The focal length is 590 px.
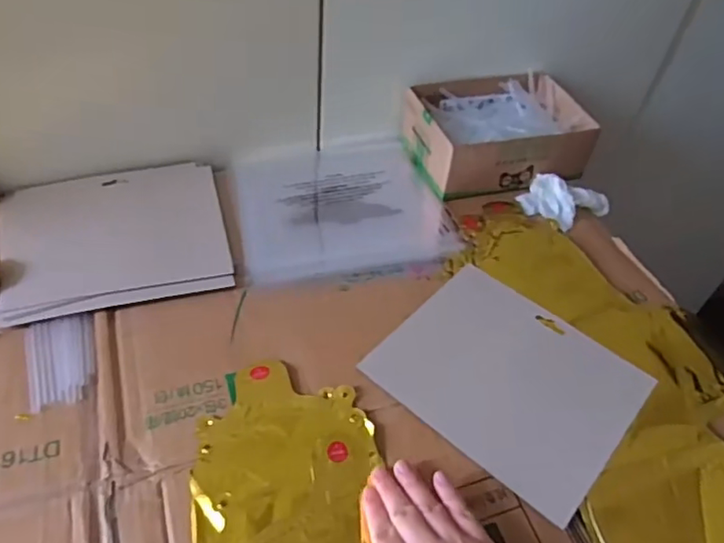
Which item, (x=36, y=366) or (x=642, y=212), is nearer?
(x=36, y=366)

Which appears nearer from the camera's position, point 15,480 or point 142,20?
point 15,480

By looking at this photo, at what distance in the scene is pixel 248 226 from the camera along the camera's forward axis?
1.945 feet

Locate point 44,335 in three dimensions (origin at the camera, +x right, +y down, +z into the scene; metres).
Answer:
(-0.264, 0.054, 0.494)

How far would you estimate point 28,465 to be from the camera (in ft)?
1.374

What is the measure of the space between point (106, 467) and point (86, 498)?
0.024 metres

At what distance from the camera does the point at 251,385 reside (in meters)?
0.473

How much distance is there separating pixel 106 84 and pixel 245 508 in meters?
0.478

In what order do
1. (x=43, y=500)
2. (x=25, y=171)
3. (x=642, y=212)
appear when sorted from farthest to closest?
(x=642, y=212) > (x=25, y=171) > (x=43, y=500)

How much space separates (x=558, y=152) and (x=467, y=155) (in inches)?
4.67

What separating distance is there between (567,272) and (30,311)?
50.2 centimetres

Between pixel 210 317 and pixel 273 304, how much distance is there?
0.057 m

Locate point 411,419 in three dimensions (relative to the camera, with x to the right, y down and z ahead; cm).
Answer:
(3.9, 11.5, 46.3)

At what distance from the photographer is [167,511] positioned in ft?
1.323

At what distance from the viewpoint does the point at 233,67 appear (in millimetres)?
702

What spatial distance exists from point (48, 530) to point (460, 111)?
0.566m

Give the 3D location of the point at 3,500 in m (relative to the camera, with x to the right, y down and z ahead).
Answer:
(-0.242, 0.155, 0.402)

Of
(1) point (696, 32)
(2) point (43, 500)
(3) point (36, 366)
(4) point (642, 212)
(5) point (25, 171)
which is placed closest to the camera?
(2) point (43, 500)

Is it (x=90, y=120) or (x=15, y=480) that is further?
(x=90, y=120)

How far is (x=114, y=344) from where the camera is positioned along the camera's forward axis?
1.619ft

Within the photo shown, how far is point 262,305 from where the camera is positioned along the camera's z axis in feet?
1.745

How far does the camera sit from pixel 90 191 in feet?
2.026

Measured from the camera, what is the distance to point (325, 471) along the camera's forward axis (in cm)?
42.7
